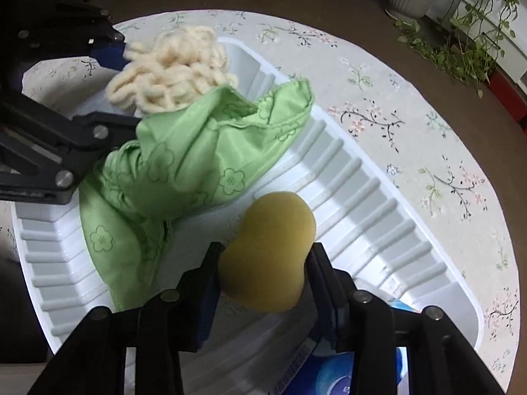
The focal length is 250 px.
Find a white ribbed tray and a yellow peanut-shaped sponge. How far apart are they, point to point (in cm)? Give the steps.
White ribbed tray: pixel (372, 236), depth: about 13.2 cm
Yellow peanut-shaped sponge: pixel (262, 267), depth: about 9.5 cm
Gap in the image plane: about 6.3 cm
Depth gap = 13.2 - 9.5 = 3.7 cm
Total distance = sqrt(gap in the image plane^2 + depth gap^2) = sqrt(6.3^2 + 3.7^2) = 7.3 cm
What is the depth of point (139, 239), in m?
0.111
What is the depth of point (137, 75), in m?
0.104
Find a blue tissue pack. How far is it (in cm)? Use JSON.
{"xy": [311, 393], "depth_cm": 7.9}
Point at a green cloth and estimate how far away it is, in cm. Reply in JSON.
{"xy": [196, 157], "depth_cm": 9.8}
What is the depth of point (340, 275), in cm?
8.9
